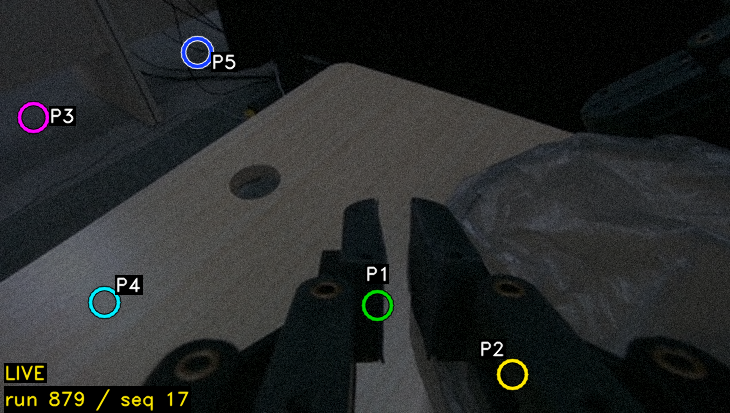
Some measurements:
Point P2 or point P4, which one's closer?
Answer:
Point P2 is closer to the camera.
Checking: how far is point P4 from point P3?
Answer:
~192.2 centimeters
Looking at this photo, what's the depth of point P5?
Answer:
Depth: 197.2 centimeters.
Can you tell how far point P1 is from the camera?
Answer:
I'd estimate 7.8 centimeters.
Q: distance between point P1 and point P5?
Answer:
About 225.8 centimeters apart.
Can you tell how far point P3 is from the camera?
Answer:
Maybe 164.5 centimeters.
